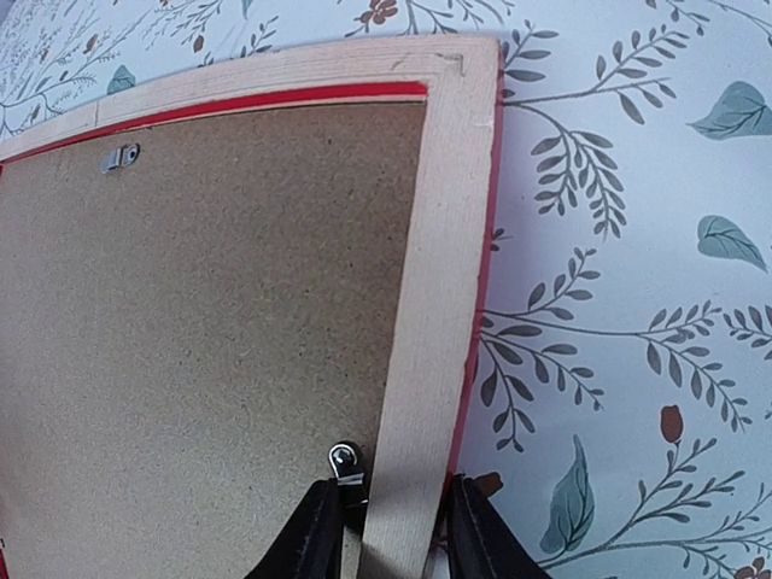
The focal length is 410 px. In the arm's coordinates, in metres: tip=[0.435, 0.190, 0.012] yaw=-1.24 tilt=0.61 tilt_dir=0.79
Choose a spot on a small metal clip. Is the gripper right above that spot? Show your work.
Small metal clip: pixel (345, 458)
Going straight down, the gripper lands at: (393, 497)
Gap right in the picture ≈ -0.011 m
Gap up in the picture ≈ 0.010 m
Picture right, in the arm's axes = (cos(yaw), sin(yaw)) = (cos(-1.24), sin(-1.24)) = (0.325, -0.946)
Picture up, in the arm's axes = (-sin(yaw), cos(yaw)) = (0.946, 0.325)
Move = gap right · picture right + gap up · picture up = -0.011 · (0.325, -0.946) + 0.010 · (0.946, 0.325) = (0.006, 0.014) m
Target = tip + move = (0.435, 0.190) + (0.006, 0.014) = (0.441, 0.204) m
Length of the move = √(0.006² + 0.014²) = 0.015 m
Lined up (within 0.02 m)? 0.015 < 0.02, so yes
